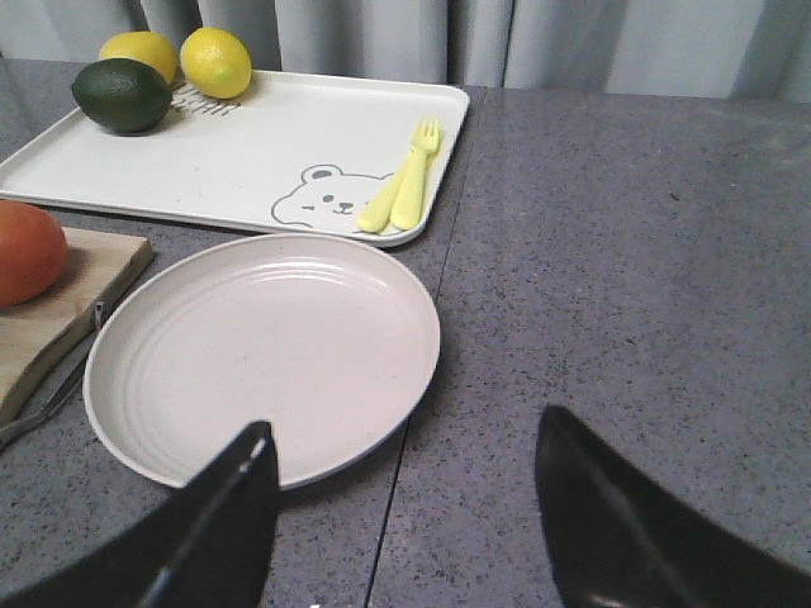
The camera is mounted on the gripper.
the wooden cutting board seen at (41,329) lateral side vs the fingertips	Left.
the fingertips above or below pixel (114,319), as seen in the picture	Below.
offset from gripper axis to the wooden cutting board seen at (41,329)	0.220 meters left and 0.085 meters down.
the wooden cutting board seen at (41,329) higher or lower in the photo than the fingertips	Higher.
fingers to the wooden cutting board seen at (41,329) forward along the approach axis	0.251 meters.
